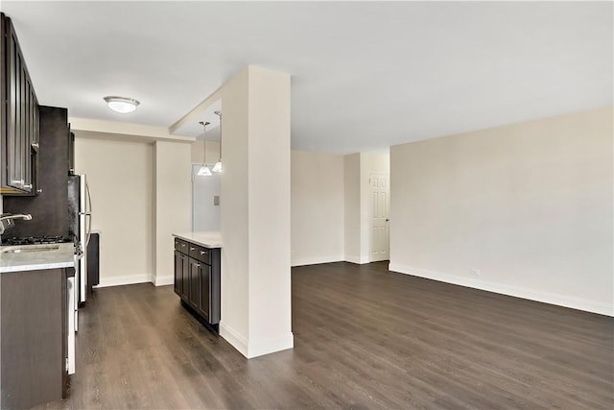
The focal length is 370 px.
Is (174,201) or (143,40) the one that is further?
(174,201)

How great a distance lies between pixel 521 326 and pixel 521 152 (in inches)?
94.1

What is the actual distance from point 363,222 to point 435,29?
18.6ft

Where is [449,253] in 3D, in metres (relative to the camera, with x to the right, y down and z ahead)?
(2.29, 0.77, 5.90)

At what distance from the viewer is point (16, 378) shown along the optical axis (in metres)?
2.22

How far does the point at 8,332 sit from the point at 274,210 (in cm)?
191

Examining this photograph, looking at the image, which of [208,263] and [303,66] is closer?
[303,66]

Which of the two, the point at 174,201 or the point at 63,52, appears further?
the point at 174,201

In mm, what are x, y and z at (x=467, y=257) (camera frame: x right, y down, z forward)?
(2460, 808, 5617)

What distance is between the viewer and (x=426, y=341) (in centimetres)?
337

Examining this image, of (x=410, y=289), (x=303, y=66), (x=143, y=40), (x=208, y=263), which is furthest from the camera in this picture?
(x=410, y=289)

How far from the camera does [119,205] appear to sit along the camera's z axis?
5715 mm

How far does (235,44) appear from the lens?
2.58 metres

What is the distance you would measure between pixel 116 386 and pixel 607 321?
4.77 metres

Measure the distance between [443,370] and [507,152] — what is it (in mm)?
3522

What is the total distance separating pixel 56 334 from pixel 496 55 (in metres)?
3.62

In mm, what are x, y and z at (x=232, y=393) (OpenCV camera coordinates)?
(-493, 1247, 2434)

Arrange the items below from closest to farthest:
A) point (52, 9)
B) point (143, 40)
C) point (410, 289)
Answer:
1. point (52, 9)
2. point (143, 40)
3. point (410, 289)

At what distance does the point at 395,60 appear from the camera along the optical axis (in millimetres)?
2857

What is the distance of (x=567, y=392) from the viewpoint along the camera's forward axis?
246 cm

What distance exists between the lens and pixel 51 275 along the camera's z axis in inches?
91.4

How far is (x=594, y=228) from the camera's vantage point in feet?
14.0

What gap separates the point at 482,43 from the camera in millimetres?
2578
